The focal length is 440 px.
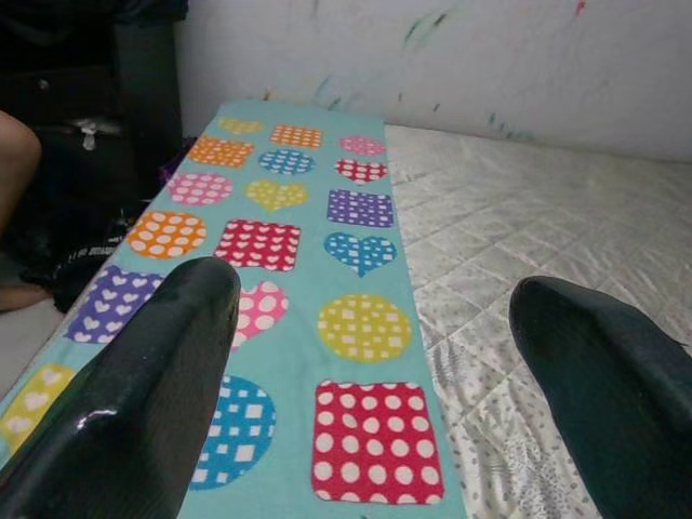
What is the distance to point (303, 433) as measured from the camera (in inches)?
18.42

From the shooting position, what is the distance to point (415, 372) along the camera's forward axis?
55.8 cm

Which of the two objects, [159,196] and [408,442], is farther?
[159,196]

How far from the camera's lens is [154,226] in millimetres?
737

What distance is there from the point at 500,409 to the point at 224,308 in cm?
51.7

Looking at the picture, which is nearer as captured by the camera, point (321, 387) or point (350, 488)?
point (350, 488)

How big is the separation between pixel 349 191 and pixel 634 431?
89.3 cm

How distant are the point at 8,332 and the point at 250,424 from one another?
878mm

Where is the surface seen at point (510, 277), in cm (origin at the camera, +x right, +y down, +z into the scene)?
(27.9, 3.2, 76.5)

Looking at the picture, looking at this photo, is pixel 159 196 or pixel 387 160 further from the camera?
pixel 387 160

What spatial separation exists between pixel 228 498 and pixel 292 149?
0.825 metres

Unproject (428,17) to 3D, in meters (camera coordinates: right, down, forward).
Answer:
(0.221, -0.681, 1.236)

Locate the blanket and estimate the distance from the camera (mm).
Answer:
(313,271), 699 mm

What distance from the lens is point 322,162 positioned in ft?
3.412

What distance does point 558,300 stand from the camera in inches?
3.38

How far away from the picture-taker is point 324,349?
1.869 feet

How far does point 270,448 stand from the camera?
450mm

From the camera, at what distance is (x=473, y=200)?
0.999m
